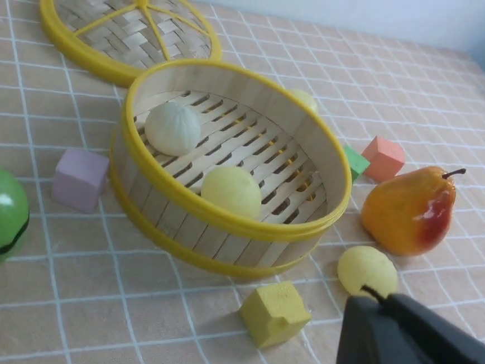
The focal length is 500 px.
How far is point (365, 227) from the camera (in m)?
0.52
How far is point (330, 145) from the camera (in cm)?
50.8
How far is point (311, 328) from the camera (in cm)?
41.9
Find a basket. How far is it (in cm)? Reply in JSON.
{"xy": [264, 134], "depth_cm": 53.4}
